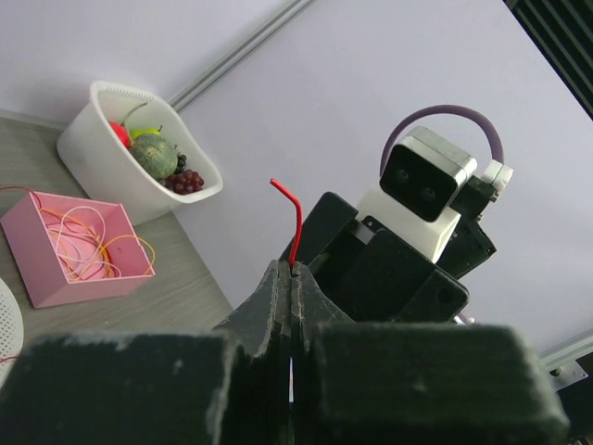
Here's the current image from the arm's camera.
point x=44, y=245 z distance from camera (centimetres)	48
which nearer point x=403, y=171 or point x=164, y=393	point x=164, y=393
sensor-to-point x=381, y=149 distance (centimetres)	88
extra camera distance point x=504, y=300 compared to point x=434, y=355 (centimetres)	81
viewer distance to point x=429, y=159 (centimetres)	20
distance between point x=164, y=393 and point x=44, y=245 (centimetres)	56
